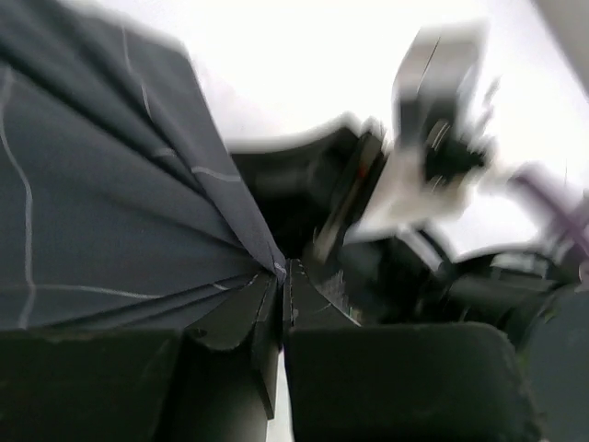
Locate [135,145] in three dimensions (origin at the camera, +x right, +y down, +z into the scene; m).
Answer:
(-0.081, -0.040, 0.180)

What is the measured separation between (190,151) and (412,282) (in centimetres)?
12.8

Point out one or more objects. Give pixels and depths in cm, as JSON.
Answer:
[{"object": "pillowcase", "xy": [110, 213], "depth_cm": 16.9}]

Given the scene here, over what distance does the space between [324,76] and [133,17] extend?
8.57 inches

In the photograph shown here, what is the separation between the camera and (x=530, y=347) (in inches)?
4.55

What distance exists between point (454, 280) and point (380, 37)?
0.38 meters

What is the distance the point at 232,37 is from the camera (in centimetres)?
40.6

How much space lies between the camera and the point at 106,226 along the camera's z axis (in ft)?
0.55

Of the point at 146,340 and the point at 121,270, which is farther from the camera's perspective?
the point at 121,270

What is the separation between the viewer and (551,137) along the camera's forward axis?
0.50m

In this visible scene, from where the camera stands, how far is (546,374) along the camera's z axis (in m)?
0.12

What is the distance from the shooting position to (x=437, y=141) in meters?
0.12

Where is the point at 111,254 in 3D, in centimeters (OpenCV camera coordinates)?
(-8.6, 1.3, 16.6)

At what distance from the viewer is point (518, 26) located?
48.4 centimetres

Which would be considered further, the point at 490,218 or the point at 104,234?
the point at 490,218

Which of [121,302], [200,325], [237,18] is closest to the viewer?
[200,325]

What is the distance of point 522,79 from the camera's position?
486mm

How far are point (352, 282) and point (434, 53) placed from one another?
102 mm
